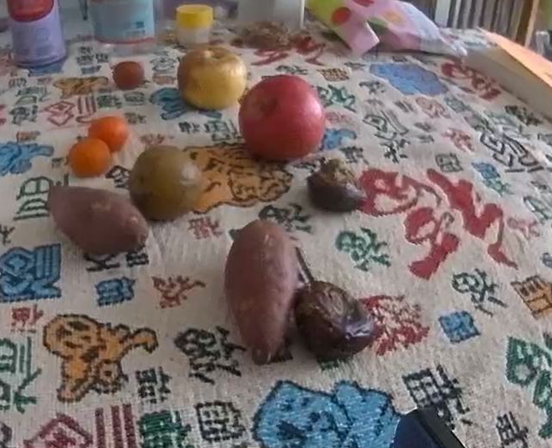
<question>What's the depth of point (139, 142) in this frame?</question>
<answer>43.0cm.</answer>
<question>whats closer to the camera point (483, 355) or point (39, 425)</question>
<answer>Point (39, 425).</answer>
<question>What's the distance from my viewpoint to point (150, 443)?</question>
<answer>22.0cm.</answer>
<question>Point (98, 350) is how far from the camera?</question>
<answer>25.8cm.</answer>
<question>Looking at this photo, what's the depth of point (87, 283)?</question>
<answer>29.6cm.</answer>
